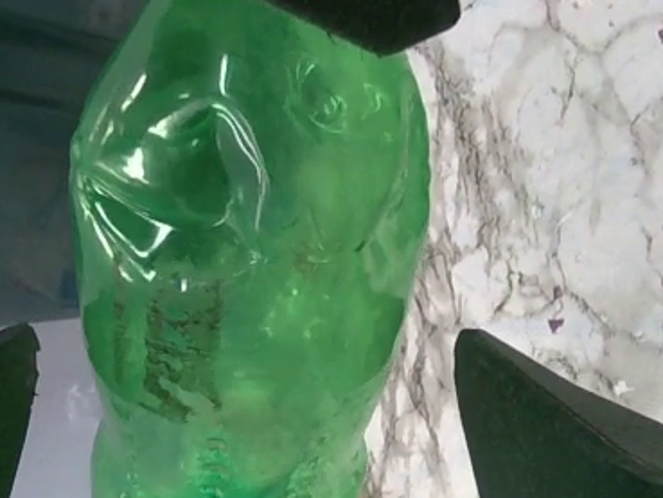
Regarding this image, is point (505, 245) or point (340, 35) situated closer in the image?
point (340, 35)

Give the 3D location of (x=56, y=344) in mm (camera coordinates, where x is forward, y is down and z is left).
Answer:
(726, 101, 292)

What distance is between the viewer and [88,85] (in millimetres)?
372

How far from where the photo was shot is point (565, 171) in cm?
38.4

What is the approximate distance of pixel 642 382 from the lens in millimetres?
352

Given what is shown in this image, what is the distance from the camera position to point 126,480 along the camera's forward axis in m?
0.128

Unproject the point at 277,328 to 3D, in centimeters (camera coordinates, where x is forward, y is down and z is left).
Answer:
(10.4, 1.2, 0.8)

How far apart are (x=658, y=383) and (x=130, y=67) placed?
12.69 inches

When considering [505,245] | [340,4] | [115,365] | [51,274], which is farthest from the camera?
[51,274]

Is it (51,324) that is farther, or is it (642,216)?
(51,324)

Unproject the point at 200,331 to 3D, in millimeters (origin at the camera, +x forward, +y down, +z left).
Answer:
(102, 12, 19)

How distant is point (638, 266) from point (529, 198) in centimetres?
7.0

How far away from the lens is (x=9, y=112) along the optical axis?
35.5cm

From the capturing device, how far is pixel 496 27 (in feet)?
1.362

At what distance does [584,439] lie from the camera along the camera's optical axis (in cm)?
9.1

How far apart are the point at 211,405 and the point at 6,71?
293 millimetres

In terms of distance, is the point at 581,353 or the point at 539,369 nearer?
the point at 539,369

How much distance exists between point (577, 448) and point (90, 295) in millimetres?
73

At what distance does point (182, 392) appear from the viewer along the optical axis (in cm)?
10.8

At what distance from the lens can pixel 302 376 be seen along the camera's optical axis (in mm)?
110

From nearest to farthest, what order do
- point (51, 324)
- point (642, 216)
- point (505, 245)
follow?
point (642, 216) < point (505, 245) < point (51, 324)

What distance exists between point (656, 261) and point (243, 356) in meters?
0.297
